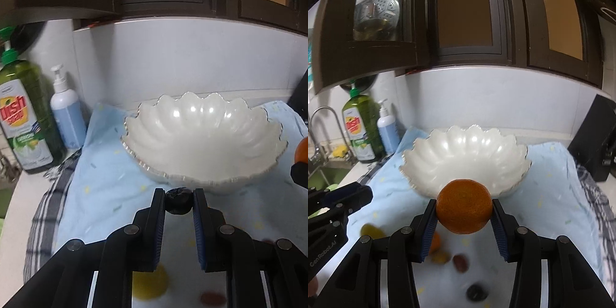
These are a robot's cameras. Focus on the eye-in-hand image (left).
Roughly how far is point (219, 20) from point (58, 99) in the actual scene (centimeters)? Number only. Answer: 39.0
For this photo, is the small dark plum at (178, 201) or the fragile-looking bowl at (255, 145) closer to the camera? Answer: small dark plum
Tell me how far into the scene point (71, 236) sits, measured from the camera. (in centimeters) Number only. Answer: 23.2
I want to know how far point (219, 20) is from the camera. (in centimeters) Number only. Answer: 33.6
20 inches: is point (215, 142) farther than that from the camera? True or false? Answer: False
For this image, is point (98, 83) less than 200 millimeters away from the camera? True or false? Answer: False
